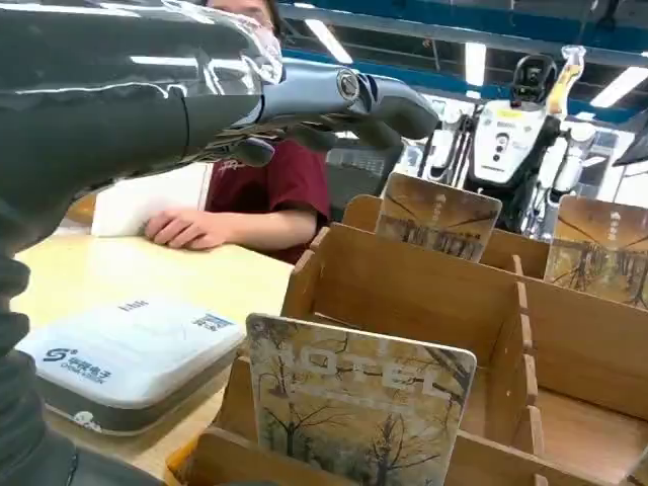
1. If I'm looking through this camera, how far away is the point at column 590, row 207? Answer in cm. Roughly is fine. Say it as you would aloud.
Twenty-one centimetres
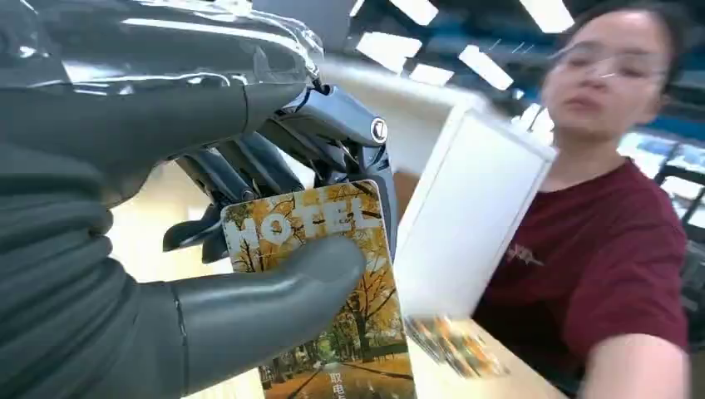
2. If I'm looking through this camera, how far away is the point at column 638, row 79? Answer in cm. Roughly is fine. Say it as you would aloud.
Forty-four centimetres
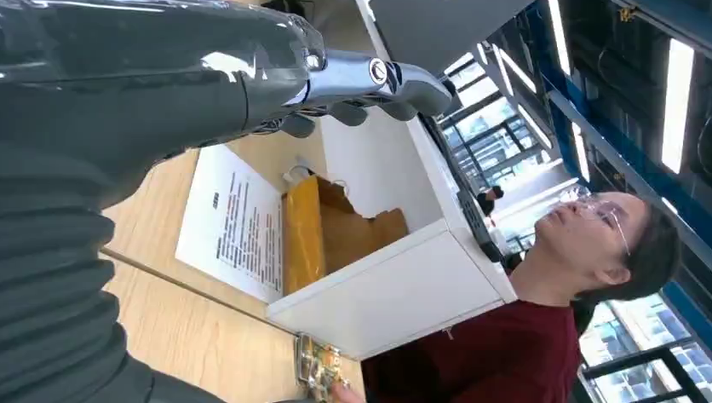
3. If I'm looking through this camera, how far away is the point at column 545, row 313? Answer in cm. Roughly is fine. Say it as you would aloud.
Fifty-seven centimetres
